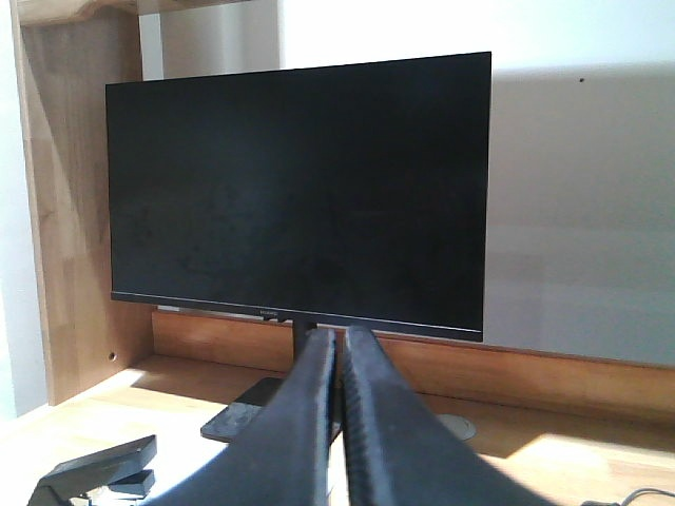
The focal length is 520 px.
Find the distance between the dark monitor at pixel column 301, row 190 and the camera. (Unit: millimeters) I'd estimate 661 mm.
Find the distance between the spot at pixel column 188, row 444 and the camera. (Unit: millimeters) I'd estimate 673 mm.
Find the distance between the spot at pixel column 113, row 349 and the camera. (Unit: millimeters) I'd estimate 891 mm.
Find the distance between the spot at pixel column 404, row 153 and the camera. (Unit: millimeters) I'd estimate 610 mm.
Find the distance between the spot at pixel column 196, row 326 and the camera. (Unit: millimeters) I'd estimate 933 mm.
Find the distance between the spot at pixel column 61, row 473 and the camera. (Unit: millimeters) I'd estimate 532 mm.
